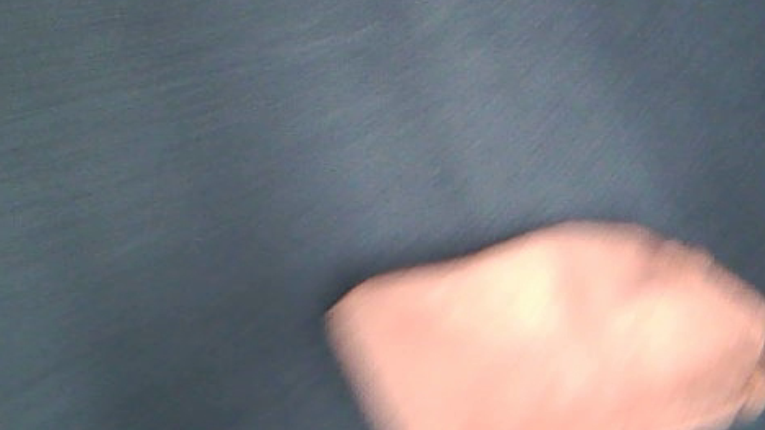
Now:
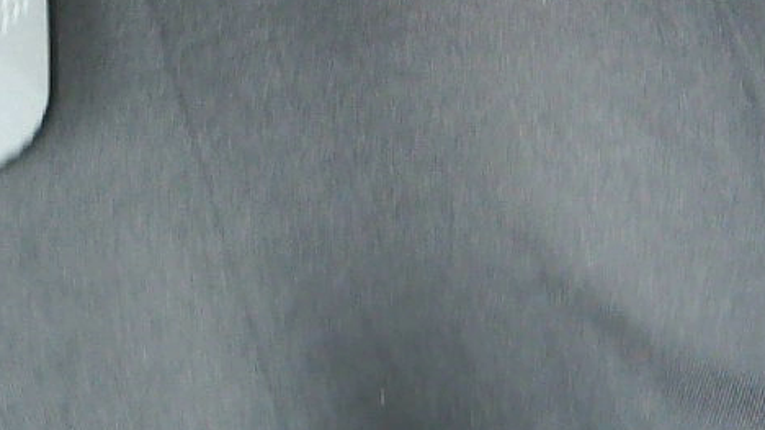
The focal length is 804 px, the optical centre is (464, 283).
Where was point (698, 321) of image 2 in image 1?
out of view
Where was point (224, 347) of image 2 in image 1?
out of view
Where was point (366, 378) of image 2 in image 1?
out of view
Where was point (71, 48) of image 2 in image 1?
out of view
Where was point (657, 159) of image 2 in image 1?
out of view
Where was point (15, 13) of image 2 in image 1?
out of view
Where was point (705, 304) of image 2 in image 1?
out of view
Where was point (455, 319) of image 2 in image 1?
out of view
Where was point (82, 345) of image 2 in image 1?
out of view
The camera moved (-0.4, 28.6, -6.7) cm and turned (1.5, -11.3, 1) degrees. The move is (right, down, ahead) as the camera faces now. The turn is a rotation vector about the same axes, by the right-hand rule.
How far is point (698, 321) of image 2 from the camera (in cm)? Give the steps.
In image 1: out of view, so can't triangulate
Depth ≈ 39.7 cm
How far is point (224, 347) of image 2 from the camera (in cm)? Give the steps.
In image 1: out of view, so can't triangulate
Depth ≈ 37.8 cm
